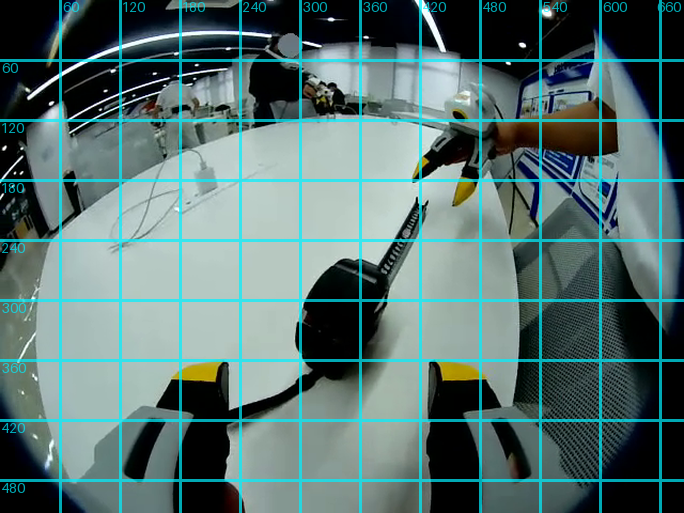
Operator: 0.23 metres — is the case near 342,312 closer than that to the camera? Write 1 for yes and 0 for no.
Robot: 1
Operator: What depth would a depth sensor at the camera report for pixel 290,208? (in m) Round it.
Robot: 0.37
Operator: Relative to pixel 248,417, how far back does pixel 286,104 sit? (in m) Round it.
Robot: 1.07
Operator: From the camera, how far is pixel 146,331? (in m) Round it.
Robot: 0.18
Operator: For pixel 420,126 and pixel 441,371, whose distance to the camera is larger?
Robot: pixel 420,126
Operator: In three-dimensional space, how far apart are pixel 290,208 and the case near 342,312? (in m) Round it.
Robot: 0.27
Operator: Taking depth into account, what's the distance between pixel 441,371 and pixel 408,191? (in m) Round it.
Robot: 0.42
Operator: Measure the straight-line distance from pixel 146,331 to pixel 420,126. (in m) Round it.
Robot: 1.87
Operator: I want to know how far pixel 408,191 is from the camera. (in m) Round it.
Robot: 0.45
